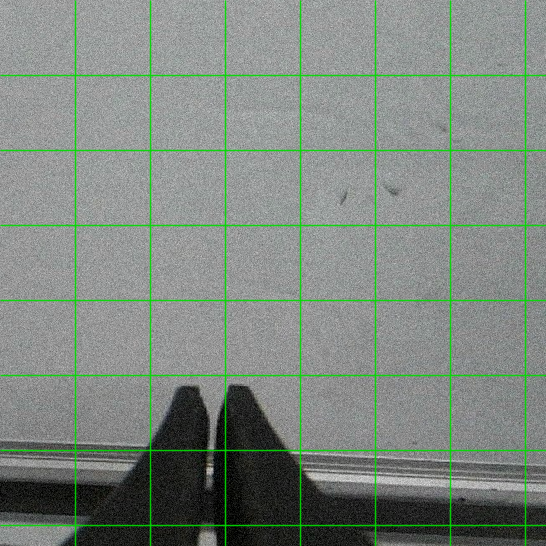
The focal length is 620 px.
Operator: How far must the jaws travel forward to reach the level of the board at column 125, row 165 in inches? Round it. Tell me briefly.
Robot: Approximately 5 inches.
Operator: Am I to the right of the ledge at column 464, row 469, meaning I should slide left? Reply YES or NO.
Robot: NO.
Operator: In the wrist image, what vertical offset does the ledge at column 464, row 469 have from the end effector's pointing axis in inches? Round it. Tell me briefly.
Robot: About 4 inches down.
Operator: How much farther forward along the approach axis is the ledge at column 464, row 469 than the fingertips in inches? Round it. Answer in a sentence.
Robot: It's 4 inches.
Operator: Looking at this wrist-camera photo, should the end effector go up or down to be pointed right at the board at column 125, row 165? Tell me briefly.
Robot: Looks like up.
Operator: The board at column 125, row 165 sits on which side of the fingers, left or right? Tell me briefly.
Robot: From what I can see, left.
